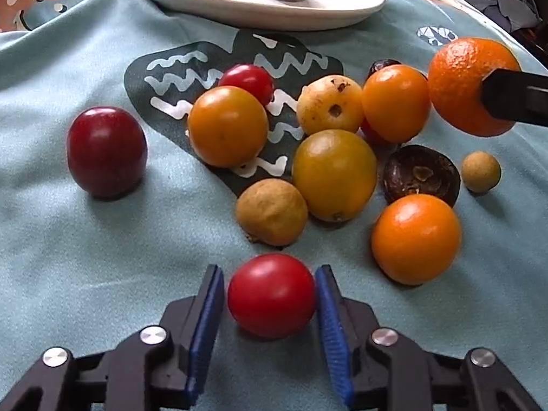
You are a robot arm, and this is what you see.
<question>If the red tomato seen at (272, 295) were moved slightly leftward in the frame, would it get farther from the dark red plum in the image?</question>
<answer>no</answer>
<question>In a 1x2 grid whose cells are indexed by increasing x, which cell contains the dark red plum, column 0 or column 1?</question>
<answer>column 0</answer>
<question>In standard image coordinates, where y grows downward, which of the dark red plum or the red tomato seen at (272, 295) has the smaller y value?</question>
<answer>the dark red plum</answer>
